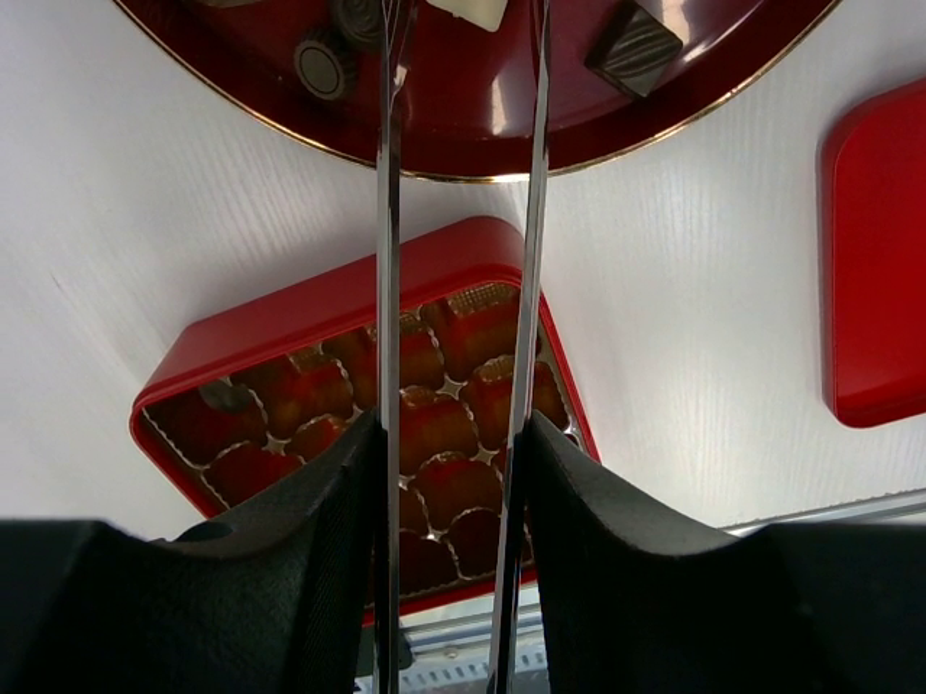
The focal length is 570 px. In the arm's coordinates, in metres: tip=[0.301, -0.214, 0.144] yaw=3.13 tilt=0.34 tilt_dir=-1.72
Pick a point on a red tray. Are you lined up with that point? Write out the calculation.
Red tray: pixel (319, 304)
Where the gripper would land: (444, 302)
Gap right in the image ≈ -0.051 m
Gap up in the image ≈ -0.013 m
Image right, in the arm's axes = (cos(yaw), sin(yaw)) = (cos(3.13), sin(3.13)) = (-1.000, 0.012)
Image up, in the arm's axes = (-sin(yaw), cos(yaw)) = (-0.012, -1.000)
Move = gap right × image right + gap up × image up = -0.051 × (-1.000, 0.012) + (-0.013) × (-0.012, -1.000) = (0.051, 0.012) m
New position = tip + move = (0.301, -0.214) + (0.051, 0.012) = (0.352, -0.202) m
Distance to move = √(0.051² + 0.012²) = 0.052 m
Lined up (within 0.02 m)? 0.052 ≥ 0.02, so no
